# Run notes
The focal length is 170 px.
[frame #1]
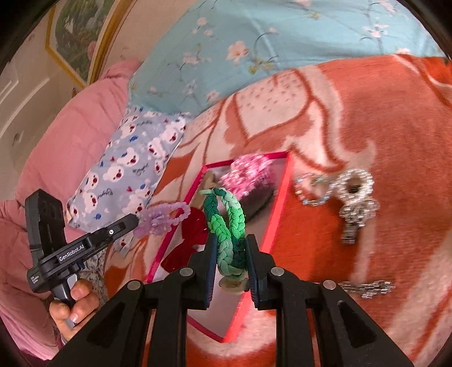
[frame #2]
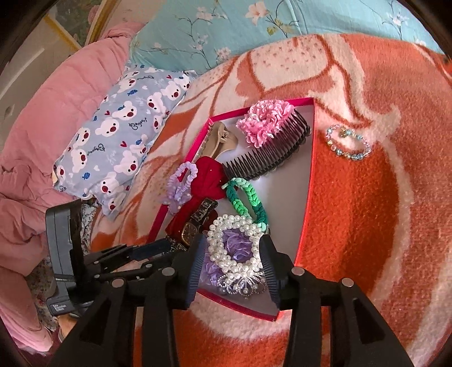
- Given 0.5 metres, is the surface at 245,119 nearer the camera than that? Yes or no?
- yes
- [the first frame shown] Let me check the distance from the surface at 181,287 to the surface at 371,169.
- The vector from the surface at 181,287 to the surface at 371,169 has a length of 0.262 metres.
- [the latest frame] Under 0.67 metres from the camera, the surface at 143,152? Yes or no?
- yes
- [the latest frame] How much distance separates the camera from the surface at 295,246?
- The surface at 295,246 lies at roughly 0.158 metres from the camera.
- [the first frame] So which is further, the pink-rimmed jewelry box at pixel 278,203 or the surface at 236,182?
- Between the pink-rimmed jewelry box at pixel 278,203 and the surface at 236,182, the object deeper in the scene is the surface at 236,182.
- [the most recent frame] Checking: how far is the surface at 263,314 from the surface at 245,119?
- The vector from the surface at 263,314 to the surface at 245,119 has a length of 0.260 metres.
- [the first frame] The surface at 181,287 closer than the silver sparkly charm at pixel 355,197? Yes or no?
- yes
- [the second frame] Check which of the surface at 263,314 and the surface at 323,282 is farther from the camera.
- Depth comparison of the surface at 263,314 and the surface at 323,282: the farther is the surface at 263,314.
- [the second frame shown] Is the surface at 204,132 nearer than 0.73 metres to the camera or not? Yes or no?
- yes
